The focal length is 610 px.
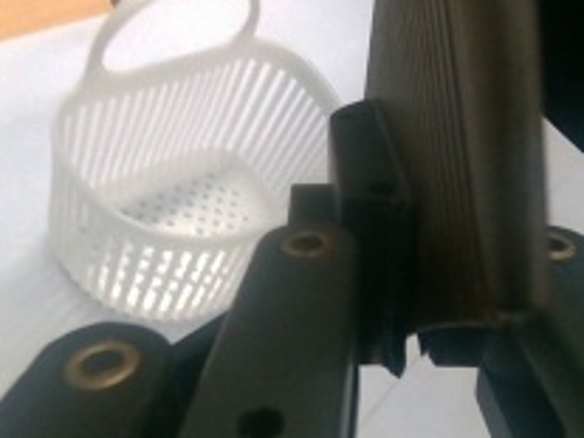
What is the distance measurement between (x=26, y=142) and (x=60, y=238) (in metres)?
0.09

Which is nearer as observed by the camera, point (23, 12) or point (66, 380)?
point (66, 380)

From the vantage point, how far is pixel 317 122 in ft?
1.05

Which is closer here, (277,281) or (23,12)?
(277,281)

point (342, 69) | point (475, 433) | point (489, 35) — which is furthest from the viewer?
point (342, 69)

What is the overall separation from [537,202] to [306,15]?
0.47m

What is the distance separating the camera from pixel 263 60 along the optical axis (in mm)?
320

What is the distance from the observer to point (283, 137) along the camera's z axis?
34.1 centimetres

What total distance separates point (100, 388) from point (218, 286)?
0.22 m

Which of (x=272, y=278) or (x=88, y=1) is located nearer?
(x=272, y=278)

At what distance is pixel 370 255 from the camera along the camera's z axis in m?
0.09

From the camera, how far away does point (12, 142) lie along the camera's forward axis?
1.109ft

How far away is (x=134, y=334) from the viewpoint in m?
0.07

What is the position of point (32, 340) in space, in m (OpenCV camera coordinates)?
(-0.115, 0.054, 0.285)

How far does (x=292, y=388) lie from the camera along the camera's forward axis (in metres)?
0.06

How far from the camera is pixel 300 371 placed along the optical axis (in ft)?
0.20

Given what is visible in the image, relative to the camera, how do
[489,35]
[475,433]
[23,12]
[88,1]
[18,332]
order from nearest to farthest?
[489,35], [18,332], [475,433], [23,12], [88,1]

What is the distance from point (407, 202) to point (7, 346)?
0.24m

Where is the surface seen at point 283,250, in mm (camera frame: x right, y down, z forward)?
(-1, 4, 82)

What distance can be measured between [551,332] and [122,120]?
25.5cm

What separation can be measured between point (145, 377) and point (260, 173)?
307mm

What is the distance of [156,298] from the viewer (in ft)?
0.91

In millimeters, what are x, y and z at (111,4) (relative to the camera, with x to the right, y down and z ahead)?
(-128, -154, 452)
